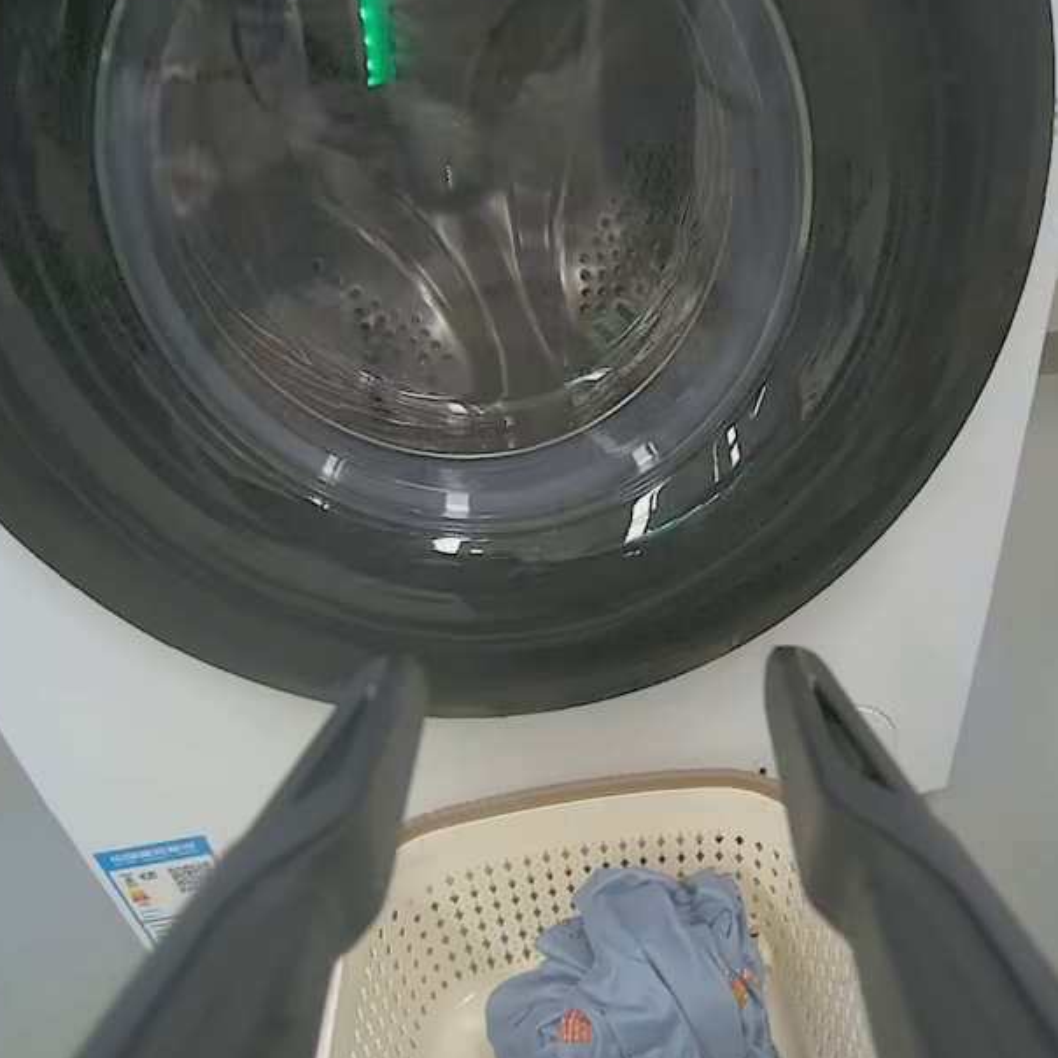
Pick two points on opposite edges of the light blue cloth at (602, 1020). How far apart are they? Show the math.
True size ≈ 14.2 cm
Opposite edges: (489, 1037), (763, 998)
Size in pixels = √((763 − 489)² + (1037 − 998)²) = 277 px
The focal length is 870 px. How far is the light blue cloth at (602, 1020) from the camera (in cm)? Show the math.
Depth = focal length × true size ÷ size in pixels = 870 × 14.2 ÷ 277 = 44.6 cm
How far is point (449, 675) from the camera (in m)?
0.439
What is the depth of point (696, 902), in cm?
47.4
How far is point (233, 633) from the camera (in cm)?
40.7
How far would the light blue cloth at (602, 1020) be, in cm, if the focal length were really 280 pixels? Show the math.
Depth = focal length × true size ÷ size in pixels = 280 × 14.2 ÷ 277 = 14.4 cm
